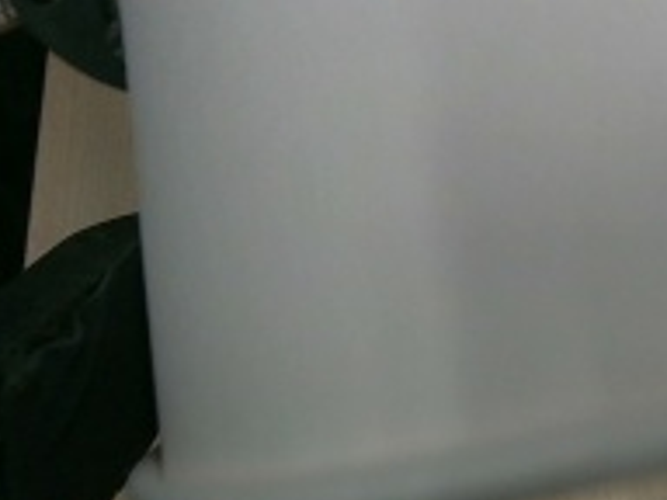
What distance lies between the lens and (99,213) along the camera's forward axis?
222 millimetres

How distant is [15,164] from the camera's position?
0.880ft

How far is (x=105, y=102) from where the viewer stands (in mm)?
230

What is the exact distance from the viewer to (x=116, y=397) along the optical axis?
76 mm

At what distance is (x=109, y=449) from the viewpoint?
76 millimetres

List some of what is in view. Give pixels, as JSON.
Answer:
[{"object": "cup", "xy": [505, 123]}]

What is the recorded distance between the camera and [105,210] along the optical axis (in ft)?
0.728

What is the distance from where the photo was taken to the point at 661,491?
188 millimetres

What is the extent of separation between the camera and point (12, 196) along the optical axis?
266mm
